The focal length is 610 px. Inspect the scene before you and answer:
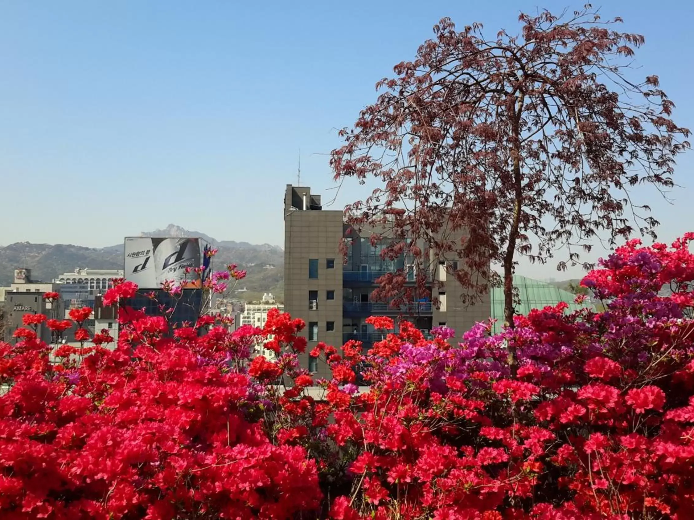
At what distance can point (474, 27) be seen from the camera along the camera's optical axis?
428cm

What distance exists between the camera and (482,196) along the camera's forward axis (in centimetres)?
397

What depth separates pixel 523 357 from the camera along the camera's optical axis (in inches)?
150

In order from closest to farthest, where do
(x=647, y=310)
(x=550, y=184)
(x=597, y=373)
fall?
(x=597, y=373), (x=647, y=310), (x=550, y=184)

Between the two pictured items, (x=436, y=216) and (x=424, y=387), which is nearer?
(x=424, y=387)

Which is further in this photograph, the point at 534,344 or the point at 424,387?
the point at 534,344

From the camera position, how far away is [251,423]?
10.2 feet

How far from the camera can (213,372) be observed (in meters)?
2.80

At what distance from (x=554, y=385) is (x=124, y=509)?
220 centimetres

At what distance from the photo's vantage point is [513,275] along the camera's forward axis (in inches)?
171

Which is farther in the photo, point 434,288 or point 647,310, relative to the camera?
point 434,288

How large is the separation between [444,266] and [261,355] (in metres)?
1.46

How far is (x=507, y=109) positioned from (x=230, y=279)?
2.30 meters

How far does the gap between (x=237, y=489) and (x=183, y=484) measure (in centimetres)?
23

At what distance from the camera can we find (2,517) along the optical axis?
2.08 metres

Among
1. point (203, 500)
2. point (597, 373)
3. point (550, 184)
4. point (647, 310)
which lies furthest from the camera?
point (550, 184)

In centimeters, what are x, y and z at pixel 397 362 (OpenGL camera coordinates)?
(28, -58, -344)

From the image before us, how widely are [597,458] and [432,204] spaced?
6.02 ft

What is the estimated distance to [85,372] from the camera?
353 centimetres

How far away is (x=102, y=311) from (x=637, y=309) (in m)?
4.71

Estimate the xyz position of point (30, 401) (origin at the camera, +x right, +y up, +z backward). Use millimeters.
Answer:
(-1352, -603, -2581)

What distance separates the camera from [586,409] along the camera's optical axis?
9.94ft

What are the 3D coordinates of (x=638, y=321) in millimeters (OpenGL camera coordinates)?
(1684, -358, -3583)
